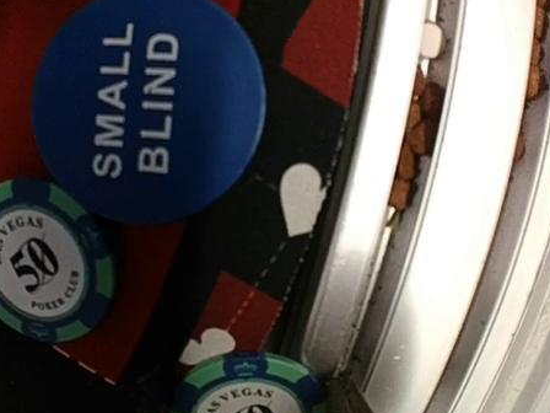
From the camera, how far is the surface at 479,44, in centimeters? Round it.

Approximately 8 centimeters

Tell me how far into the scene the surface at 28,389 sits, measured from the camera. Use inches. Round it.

Approximately 4 inches

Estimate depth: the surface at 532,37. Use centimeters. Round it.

Approximately 8 centimeters

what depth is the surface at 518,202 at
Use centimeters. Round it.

Approximately 9 centimeters

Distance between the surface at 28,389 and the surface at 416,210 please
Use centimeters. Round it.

Approximately 11 centimeters

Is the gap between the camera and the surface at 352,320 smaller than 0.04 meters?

No

